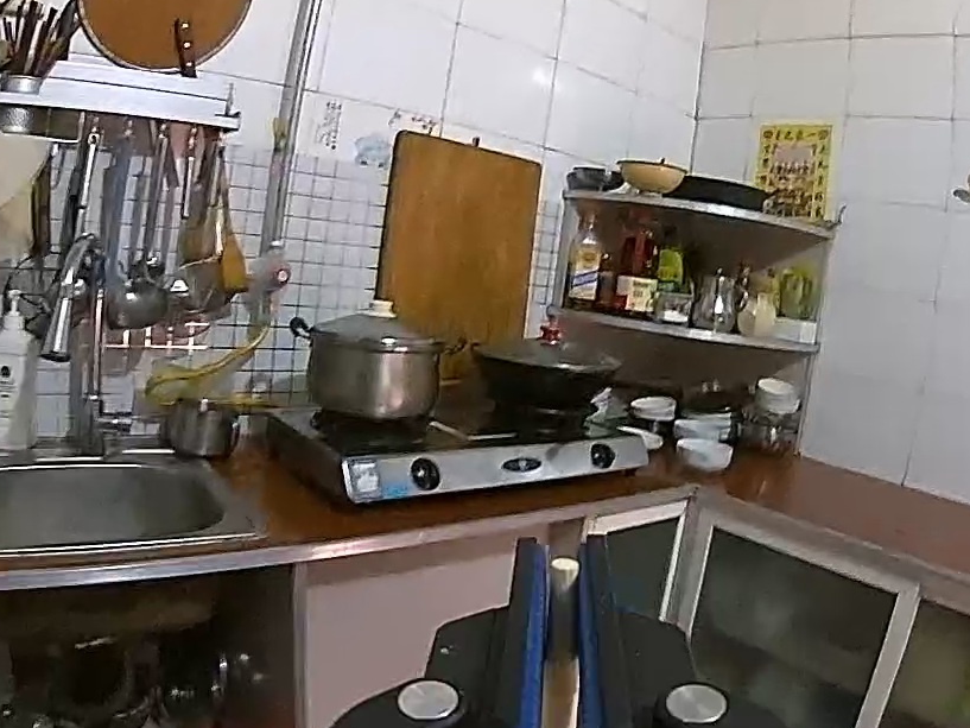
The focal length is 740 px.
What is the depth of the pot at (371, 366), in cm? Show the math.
True size ~ 25.0 cm
Edge pixels: (307, 379), (444, 349)
Size in the image = sqrt((444 - 307)**2 + (379 - 349)**2) = 140 px
Depth = focal length * true size / size in the image = 740 * 25.0 / 140 = 132.1 cm
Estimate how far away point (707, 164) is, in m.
2.25
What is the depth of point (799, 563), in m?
1.41
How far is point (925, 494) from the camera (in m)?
1.71
